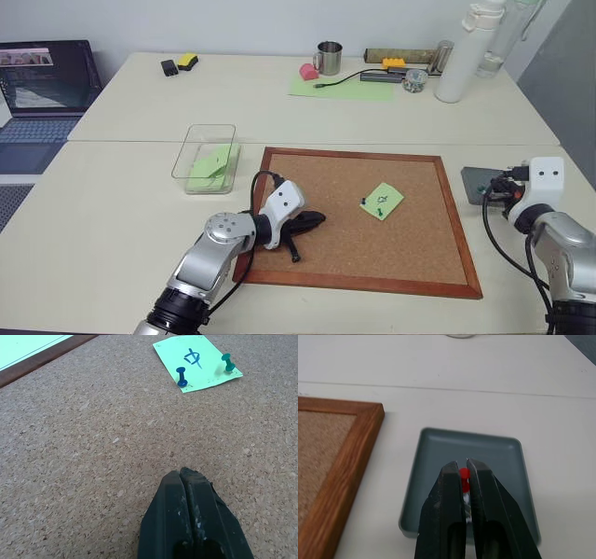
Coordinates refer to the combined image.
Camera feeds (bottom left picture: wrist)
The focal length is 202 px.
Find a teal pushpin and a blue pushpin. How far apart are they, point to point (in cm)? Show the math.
Teal pushpin: at (227, 362), depth ≈ 16.5 cm
Blue pushpin: at (181, 376), depth ≈ 15.2 cm
Difference in the image plane ≈ 4.4 cm
Depth difference = 16.5 - 15.2 = 1.3 cm
Distance = √(difference in the image plane² + depth difference²) = √(4.4² + 1.3²) = 4.6 cm
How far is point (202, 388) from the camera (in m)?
0.155
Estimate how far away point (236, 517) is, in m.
0.094
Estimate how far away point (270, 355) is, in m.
0.189
